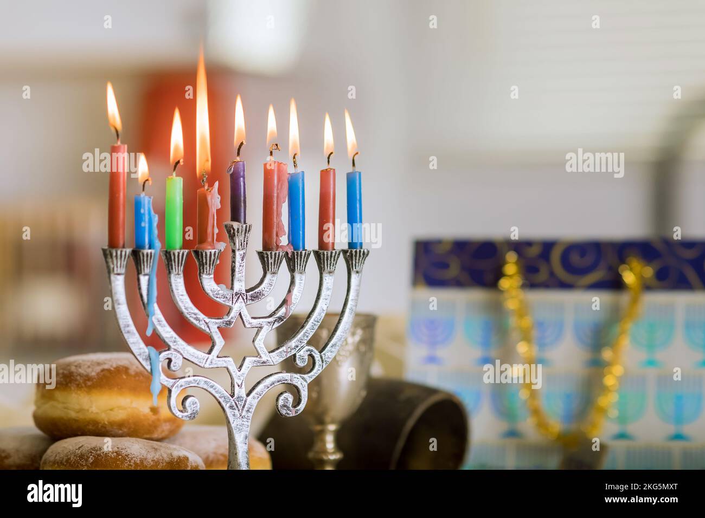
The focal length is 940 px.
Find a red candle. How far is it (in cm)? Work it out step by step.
Pixel: (204, 166)
Opposite edges: (202, 49), (207, 248)
Size in pixels = √((207 - 202)² + (248 - 49)²) = 199 px
Real size ≈ 12.3 cm
Depth = focal length · real size / size in pixels = 940 · 12.3 / 199 = 58.1 cm
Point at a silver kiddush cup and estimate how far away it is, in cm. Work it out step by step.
Pixel: (335, 382)
Opposite edges: (323, 468), (338, 316)
Size in pixels = √((338 - 323)² + (468 - 316)²) = 153 px
Real size ≈ 11.1 cm
Depth = focal length · real size / size in pixels = 940 · 11.1 / 153 = 68.2 cm
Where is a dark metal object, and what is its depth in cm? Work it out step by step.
Pixel: (383, 431)
Opposite edges: (261, 440), (467, 423)
Size in pixels = √((467 - 261)² + (440 - 423)²) = 207 px
Real size ≈ 16.6 cm
Depth = focal length · real size / size in pixels = 940 · 16.6 / 207 = 75.4 cm
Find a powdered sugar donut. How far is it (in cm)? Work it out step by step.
Pixel: (117, 454)
Opposite edges: (44, 454), (202, 461)
Size in pixels = √((202 - 44)² + (461 - 454)²) = 158 px
Real size ≈ 10.0 cm
Depth = focal length · real size / size in pixels = 940 · 10.0 / 158 = 59.5 cm
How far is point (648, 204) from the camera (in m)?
0.825
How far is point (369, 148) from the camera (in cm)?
85.0
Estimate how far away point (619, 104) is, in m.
0.825
